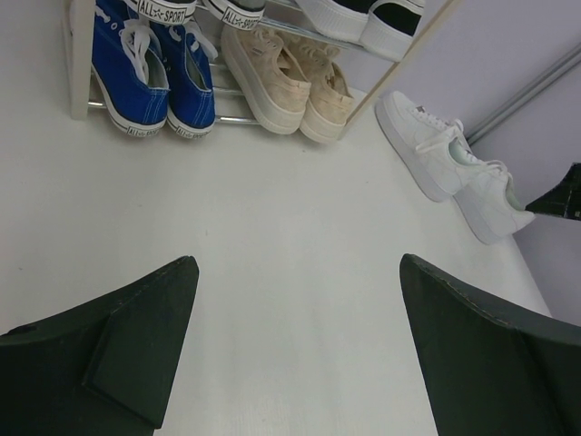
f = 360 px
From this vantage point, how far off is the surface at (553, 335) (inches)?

Somewhere near 2.6 inches.

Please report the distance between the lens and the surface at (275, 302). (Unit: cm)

It's 45.3 centimeters away.

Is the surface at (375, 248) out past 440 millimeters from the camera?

Yes.

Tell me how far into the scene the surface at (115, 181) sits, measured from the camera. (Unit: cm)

Looks like 43.0 centimeters.

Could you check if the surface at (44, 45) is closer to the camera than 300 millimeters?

No.

